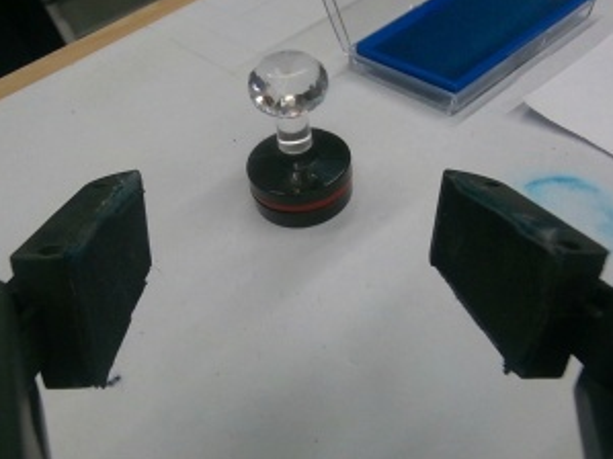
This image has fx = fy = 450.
Which one is more distant from the lens: the point at (173, 328) or the point at (499, 74)?
Answer: point at (499, 74)
In terms of depth, which comes first from the camera: the point at (327, 402) or the point at (91, 70)?
Answer: point at (327, 402)
Tell me the distance between the camera and the point at (368, 181). Give it in m. Number only.
Answer: 0.240
Find the distance between the point at (15, 56) and the camera. Give it in m. Number only.
Answer: 1.423
What is the direct line distance between the point at (368, 181) and the point at (15, 56) in m? Number only.
Answer: 1.660
Give me the depth of the point at (70, 439). Give it in m. Number only.
Answer: 0.168
